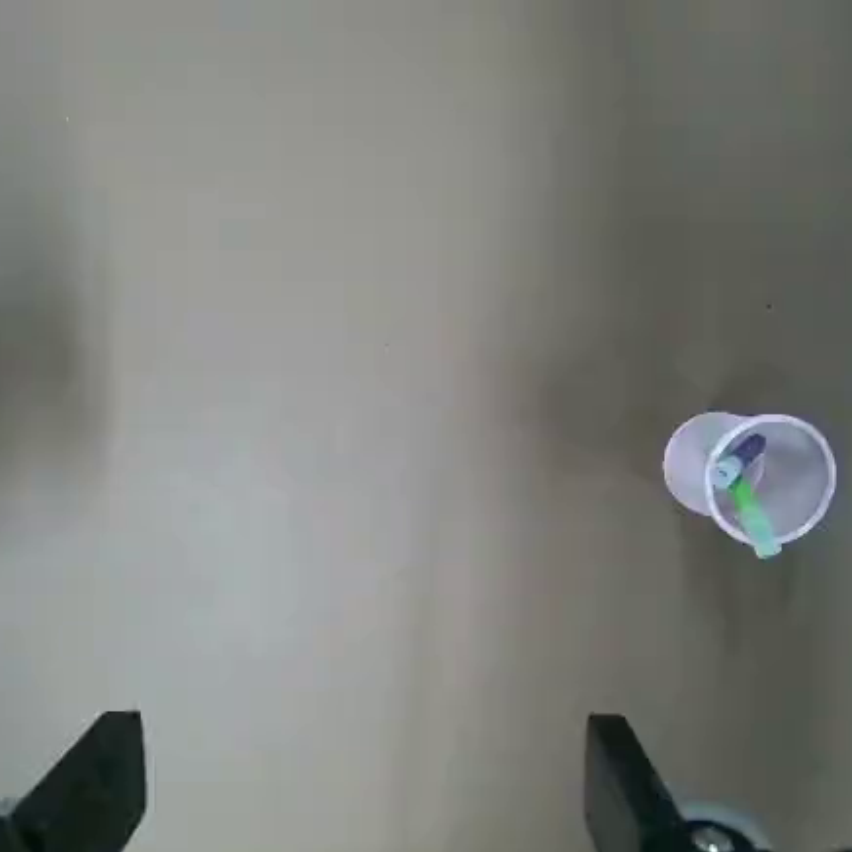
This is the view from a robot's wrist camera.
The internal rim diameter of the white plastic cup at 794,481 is 3.2 inches.
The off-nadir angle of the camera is 5 deg.
